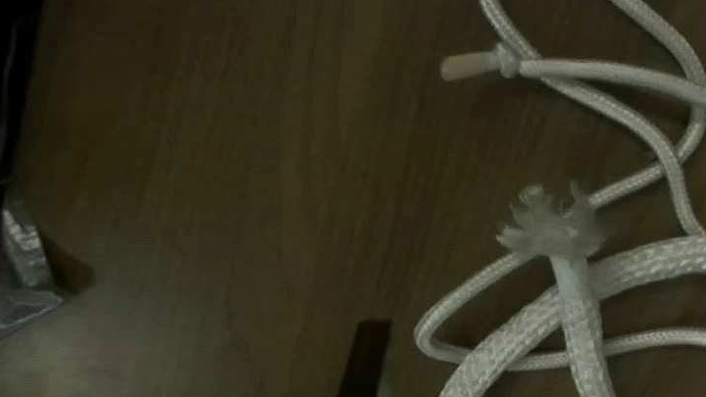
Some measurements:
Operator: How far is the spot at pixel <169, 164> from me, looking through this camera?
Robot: approx. 28.5 cm
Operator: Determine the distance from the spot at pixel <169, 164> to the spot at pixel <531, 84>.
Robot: approx. 13.9 cm
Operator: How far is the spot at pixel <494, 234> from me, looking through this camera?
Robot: approx. 26.7 cm
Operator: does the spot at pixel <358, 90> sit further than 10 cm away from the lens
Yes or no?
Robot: yes
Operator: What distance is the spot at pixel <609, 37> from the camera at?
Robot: approx. 24.6 cm
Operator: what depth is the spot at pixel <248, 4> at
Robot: approx. 26.7 cm
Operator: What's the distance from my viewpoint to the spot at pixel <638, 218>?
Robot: approx. 25.5 cm
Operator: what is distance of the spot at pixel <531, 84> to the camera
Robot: approx. 25.4 cm
